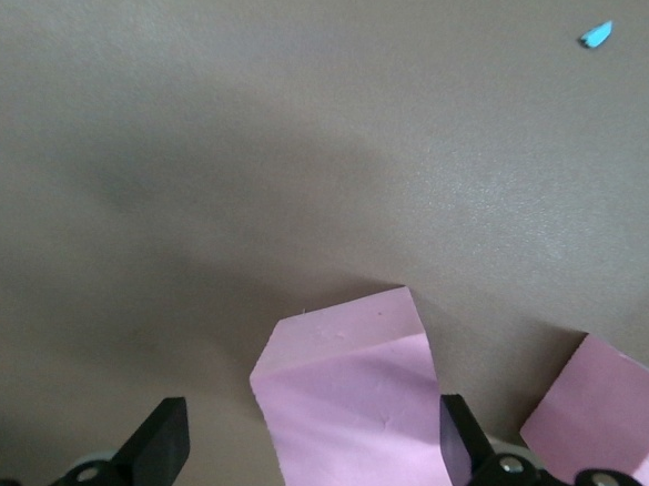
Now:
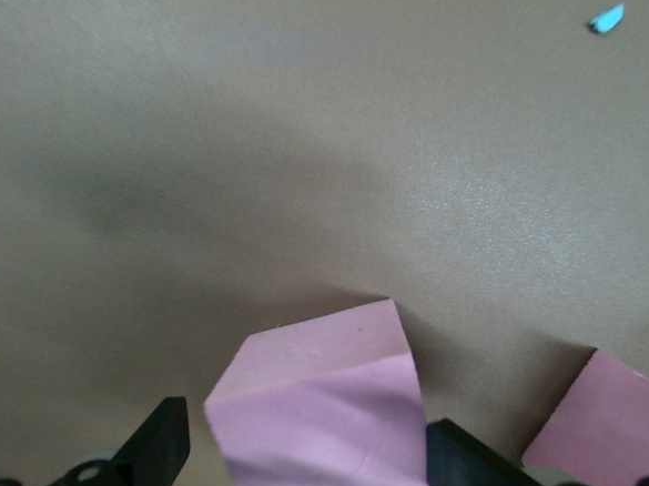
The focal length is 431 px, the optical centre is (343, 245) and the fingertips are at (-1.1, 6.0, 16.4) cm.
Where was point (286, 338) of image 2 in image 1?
[314, 322]
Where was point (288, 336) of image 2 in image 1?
[316, 320]
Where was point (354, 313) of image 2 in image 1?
[373, 299]
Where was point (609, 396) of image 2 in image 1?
[598, 375]
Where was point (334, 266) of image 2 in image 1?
[351, 259]
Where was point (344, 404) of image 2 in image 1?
[368, 377]
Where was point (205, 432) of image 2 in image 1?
[251, 402]
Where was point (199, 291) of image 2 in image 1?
[228, 280]
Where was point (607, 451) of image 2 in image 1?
[594, 423]
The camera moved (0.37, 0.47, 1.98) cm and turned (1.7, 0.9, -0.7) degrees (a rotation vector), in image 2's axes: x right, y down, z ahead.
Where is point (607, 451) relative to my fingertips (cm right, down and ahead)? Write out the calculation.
Same point in image 1: (594, 423)
Lens distortion: small
Corrected for the turn = (594, 423) rotated by (-1.7, -0.9, 0.7) degrees = (586, 440)
Shift in x = 586 − 607 = -21 px
Pixels from centre = 586 − 343 = 243 px
Depth = (focal length × move right − pixels from centre × move ahead) ÷ shift = (431 × 0.37 − 243 × 1.98) ÷ (-21) = (159.47 − 481.14) ÷ (-21) = -321.67 ÷ (-21) = 15.3 cm
Right of the camera ≈ 9.5 cm
Down from the camera ≈ 7.4 cm
Offset = (right, down, depth) − fingertips = (9.5, 7.4, 15.3) − (-1.1, 6.0, 16.4) = (10.6, 1.4, -1.1) cm
Is that point where the fingertips would close? no
